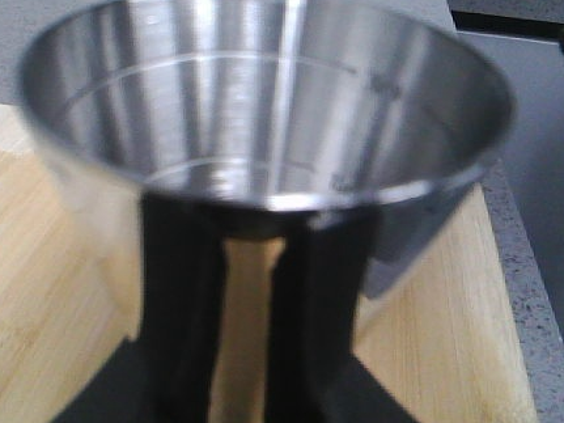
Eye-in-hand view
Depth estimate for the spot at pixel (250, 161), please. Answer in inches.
Looks like 6.6 in.

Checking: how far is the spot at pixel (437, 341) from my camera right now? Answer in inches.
I'd estimate 9.2 in.

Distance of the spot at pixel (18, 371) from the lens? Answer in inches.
8.0 in, roughly.

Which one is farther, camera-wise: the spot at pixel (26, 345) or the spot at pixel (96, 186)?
My answer is the spot at pixel (26, 345).

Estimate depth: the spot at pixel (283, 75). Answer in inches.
The spot at pixel (283, 75) sits about 6.1 in away.

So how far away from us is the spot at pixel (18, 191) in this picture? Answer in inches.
Depth: 10.9 in.

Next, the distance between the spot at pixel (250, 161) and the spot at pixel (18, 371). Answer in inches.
Estimated: 4.1 in.

